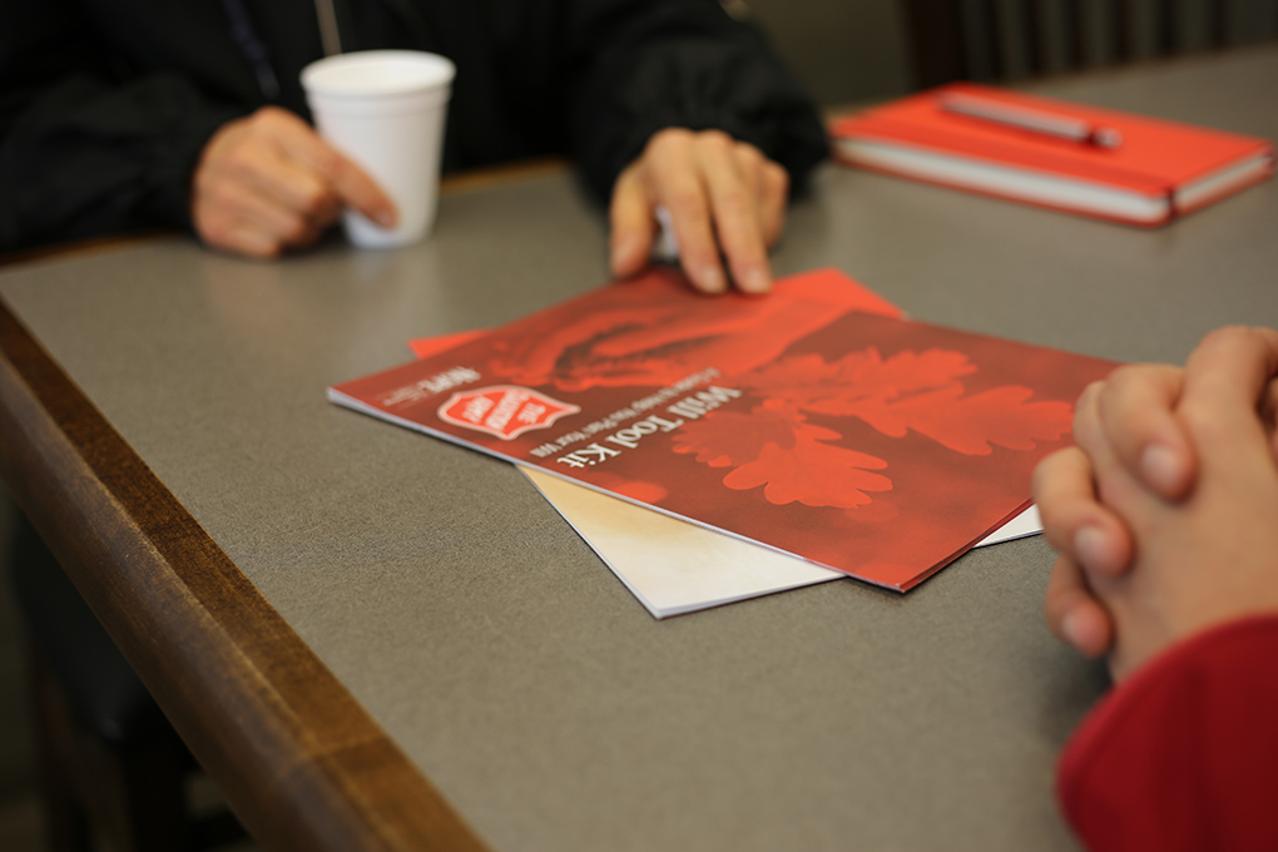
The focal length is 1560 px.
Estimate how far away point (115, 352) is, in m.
0.70
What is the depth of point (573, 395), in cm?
64.9
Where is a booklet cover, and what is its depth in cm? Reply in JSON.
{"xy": [758, 417], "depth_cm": 61.9}
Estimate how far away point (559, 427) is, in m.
0.62
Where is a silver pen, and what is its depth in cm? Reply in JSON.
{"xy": [1030, 119], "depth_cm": 90.2}
